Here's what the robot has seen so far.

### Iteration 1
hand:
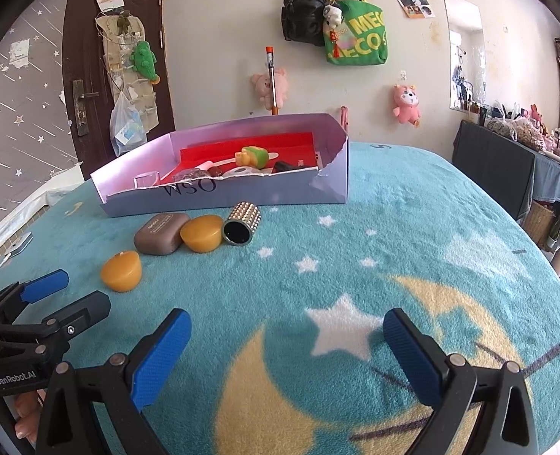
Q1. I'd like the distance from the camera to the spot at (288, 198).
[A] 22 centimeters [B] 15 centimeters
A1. [A] 22 centimeters


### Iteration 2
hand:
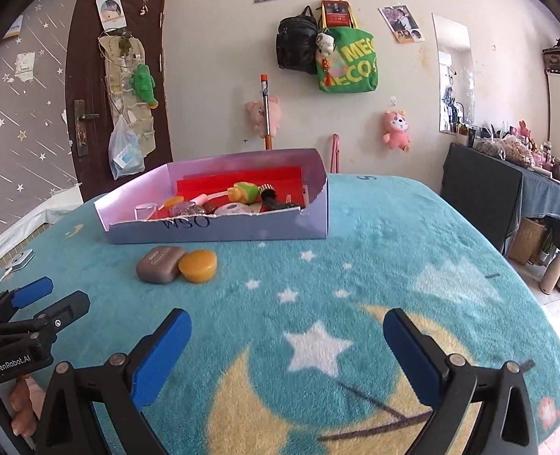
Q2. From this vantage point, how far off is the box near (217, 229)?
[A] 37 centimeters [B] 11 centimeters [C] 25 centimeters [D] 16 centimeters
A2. [C] 25 centimeters


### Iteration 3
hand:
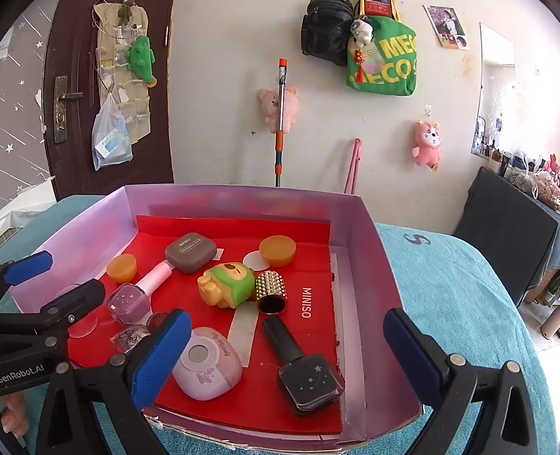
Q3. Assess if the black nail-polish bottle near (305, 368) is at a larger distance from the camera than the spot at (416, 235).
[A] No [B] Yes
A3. [A] No

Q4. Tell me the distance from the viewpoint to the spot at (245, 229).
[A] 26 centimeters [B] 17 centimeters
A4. [A] 26 centimeters

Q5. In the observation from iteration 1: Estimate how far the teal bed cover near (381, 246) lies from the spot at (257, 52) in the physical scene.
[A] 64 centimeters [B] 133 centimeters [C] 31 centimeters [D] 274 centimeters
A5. [B] 133 centimeters

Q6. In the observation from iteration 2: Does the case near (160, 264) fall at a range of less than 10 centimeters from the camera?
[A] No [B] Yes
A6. [A] No

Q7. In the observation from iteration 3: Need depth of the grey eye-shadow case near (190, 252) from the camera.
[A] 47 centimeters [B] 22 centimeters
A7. [B] 22 centimeters

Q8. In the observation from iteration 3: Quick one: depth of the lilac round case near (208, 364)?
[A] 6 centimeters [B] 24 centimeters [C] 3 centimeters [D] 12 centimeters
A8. [D] 12 centimeters

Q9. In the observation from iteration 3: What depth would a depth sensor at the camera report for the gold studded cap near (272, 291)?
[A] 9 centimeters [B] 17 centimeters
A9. [B] 17 centimeters

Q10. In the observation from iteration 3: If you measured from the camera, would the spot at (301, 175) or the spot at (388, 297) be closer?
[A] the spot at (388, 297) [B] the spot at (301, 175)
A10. [A] the spot at (388, 297)

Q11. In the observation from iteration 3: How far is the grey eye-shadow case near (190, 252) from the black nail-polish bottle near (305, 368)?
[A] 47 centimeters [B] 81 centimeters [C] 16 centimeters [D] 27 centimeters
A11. [C] 16 centimeters

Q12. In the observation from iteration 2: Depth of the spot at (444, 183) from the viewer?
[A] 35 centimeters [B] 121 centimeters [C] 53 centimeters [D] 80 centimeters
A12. [B] 121 centimeters

